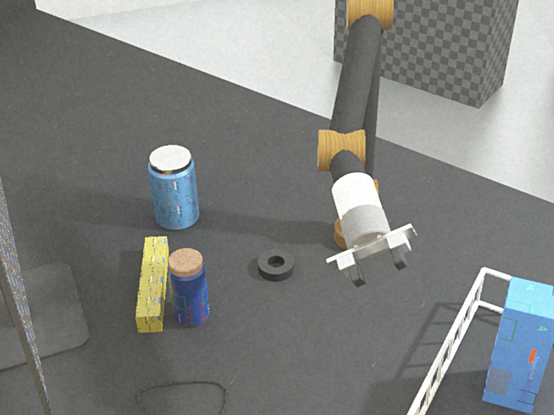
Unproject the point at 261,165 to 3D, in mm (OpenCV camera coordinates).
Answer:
(-34, -92, 1667)

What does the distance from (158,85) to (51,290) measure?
0.75 meters

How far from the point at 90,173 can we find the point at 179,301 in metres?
0.52

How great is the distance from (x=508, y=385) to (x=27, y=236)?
0.93 m

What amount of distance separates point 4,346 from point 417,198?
83.8 cm

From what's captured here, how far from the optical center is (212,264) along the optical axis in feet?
4.67

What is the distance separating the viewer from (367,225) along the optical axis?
1020 millimetres

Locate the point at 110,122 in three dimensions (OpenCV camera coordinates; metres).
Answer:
(-0.397, -0.202, 1.812)

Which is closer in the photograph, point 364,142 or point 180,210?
point 364,142

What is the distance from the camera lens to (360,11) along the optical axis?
116.0 cm

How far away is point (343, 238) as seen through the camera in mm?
1432

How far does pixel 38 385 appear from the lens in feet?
3.36

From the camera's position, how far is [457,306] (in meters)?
1.33

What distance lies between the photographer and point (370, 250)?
1036mm

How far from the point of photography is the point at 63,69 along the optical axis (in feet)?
6.63

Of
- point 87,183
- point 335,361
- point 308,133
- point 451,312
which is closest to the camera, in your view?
point 335,361

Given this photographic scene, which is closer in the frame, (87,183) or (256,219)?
(256,219)

